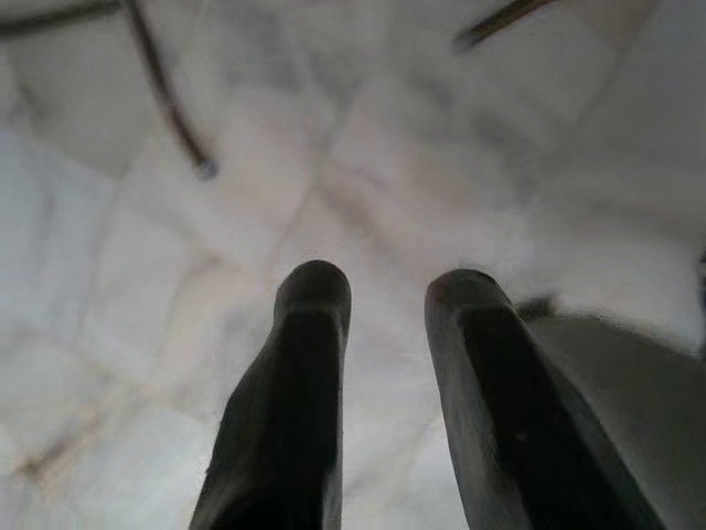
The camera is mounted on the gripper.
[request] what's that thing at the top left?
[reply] it's a thin, dark brown rod that looks like a metal leg, with another bar joining it at the top.
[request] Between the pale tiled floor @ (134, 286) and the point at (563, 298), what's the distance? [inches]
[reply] 24.5 in.
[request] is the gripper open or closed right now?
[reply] it's open, with a clear gap between its two fingers.
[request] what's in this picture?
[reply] a dark two-fingered gripper is held over a pale, marbled floor, with some thin brownish rod-like legs near the top and a dark grey shape on the right.
